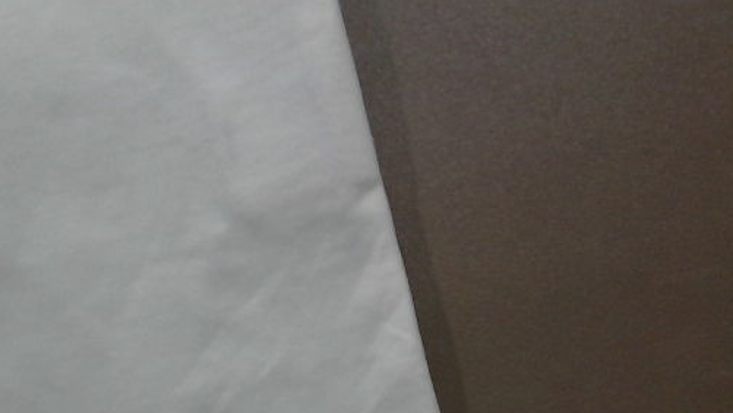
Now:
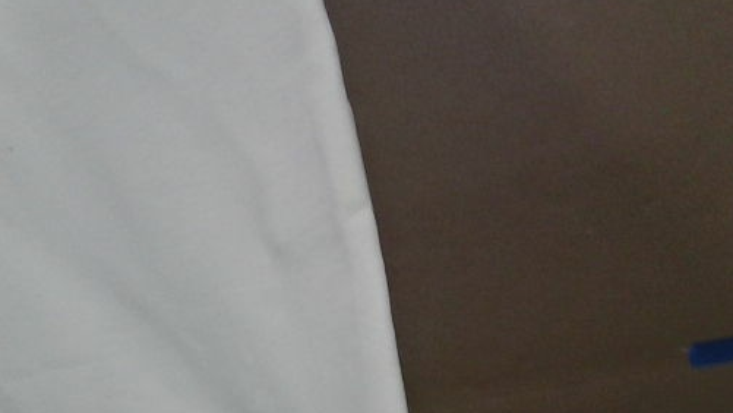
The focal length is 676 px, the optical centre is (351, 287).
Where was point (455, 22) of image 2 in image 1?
[512, 1]
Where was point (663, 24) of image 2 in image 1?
out of view
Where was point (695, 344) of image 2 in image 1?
out of view
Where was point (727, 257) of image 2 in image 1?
out of view
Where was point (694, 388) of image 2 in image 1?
out of view
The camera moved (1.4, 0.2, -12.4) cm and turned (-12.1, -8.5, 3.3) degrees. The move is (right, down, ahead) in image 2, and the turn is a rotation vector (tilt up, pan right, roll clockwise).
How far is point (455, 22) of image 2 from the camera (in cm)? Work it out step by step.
Match in image 1: (512, 1)
Lens distortion: small
Without the rotation = (512, 1) rotated by (12.1, 8.5, -3.3) degrees = (627, -222)
Disparity in y = -222 − 22 = -244 px
Pixels from centre = -222 − 287 = -509 px
Depth = (focal length × move down − pixels from centre × move ahead) / disparity = (676 × 0.2 − (-509) × (-12.4)) / (-244) = (135.2 − 6311.6) / (-244) = -6176.4 / (-244) = 25.3 cm
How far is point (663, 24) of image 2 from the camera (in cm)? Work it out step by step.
Match in image 1: out of view, so can't triangulate
Depth ≈ 24.0 cm
